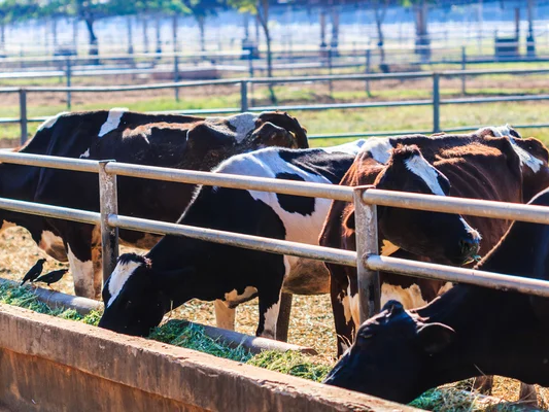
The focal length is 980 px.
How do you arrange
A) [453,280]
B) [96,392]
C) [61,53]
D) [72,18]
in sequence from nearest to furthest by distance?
1. [453,280]
2. [96,392]
3. [61,53]
4. [72,18]

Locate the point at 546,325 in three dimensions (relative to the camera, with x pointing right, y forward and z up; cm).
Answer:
(112, 406, -49)

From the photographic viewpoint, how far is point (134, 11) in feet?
180

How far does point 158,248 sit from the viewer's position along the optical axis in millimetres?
5872

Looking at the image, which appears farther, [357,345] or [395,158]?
[395,158]

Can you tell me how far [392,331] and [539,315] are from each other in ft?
1.99

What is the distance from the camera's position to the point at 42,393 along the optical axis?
5.20 metres

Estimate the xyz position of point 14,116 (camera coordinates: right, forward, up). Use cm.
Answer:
(-590, 2225, 203)

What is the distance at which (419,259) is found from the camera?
554 centimetres

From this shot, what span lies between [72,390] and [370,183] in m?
2.08

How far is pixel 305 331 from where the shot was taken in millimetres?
7405

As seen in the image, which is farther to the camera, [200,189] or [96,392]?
[200,189]

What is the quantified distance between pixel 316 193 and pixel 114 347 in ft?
3.99

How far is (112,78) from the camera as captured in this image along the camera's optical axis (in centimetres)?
3672

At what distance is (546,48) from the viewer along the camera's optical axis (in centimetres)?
4500

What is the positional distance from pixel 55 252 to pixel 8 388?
3.30 metres

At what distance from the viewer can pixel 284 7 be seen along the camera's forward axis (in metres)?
68.4

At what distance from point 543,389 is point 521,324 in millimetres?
1497

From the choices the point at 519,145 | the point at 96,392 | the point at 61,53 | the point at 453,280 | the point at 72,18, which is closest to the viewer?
the point at 453,280

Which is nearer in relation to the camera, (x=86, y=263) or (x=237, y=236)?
(x=237, y=236)

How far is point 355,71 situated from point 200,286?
95.5ft

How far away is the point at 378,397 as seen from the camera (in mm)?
3965

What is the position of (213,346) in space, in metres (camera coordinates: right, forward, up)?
(-0.31, 4.98, -0.71)
